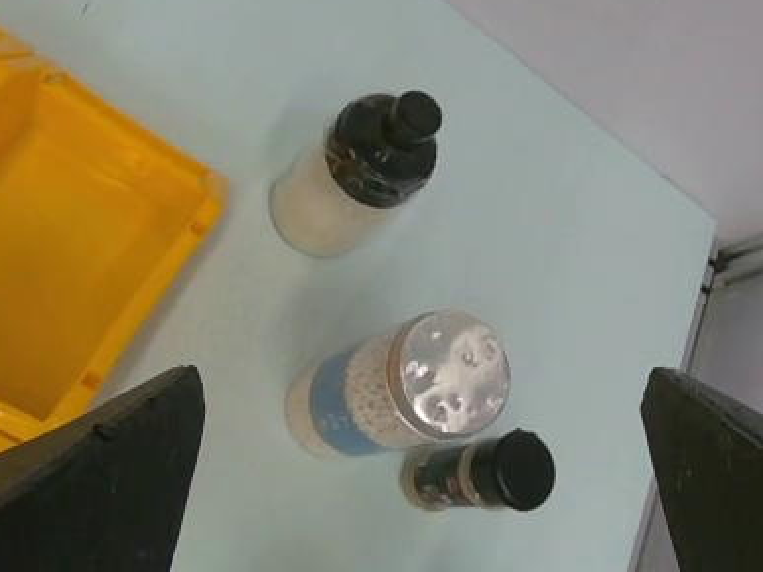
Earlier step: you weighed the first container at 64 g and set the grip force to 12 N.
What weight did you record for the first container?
64 g
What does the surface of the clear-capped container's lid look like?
Shiny with round bumps or holes
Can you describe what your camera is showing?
Three containers stand on a pale tabletop beside a yellow-orange plastic tray, with two dark gripper fingers at the lower edges.
Measure the width of the blue-labelled shaker at 349,407 from the image.
2 inches
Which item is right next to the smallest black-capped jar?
The container with the blue label is right next to it.
